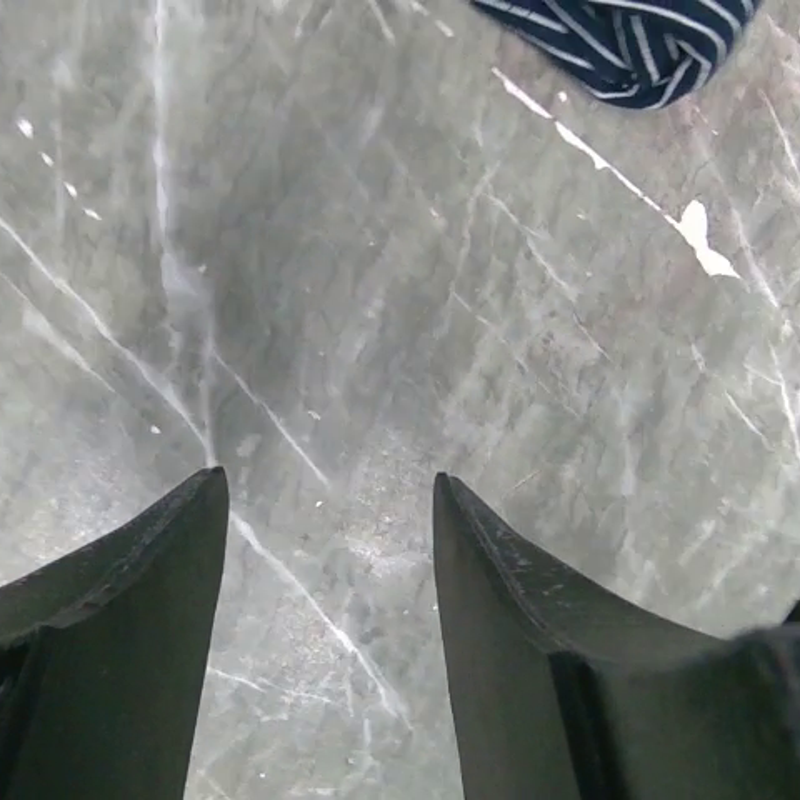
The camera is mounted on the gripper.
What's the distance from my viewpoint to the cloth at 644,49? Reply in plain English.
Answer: Maybe 9.4 inches.
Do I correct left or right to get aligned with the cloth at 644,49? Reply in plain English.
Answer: Right!
